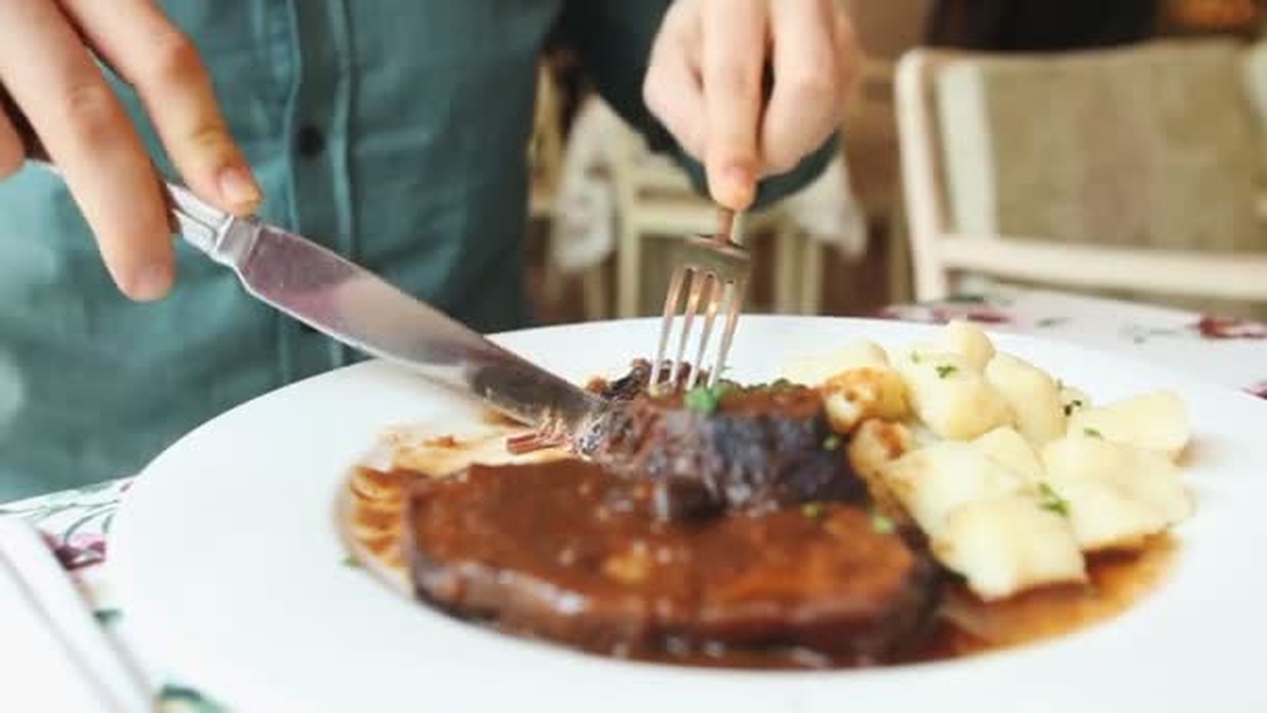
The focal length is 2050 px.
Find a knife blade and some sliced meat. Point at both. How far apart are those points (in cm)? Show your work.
Knife blade: at (388, 320), depth ≈ 54.1 cm
Sliced meat: at (663, 570), depth ≈ 43.9 cm
Offset in the image plane ≈ 9.0 cm
Depth offset = 54.1 - 43.9 = 10.2 cm
Straight-line distance = √(offset in the image plane² + depth offset²) = √(9.0² + 10.2²) = 13.6 cm
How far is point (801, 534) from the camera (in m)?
0.453
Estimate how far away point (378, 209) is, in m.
0.699
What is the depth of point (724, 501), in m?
0.476
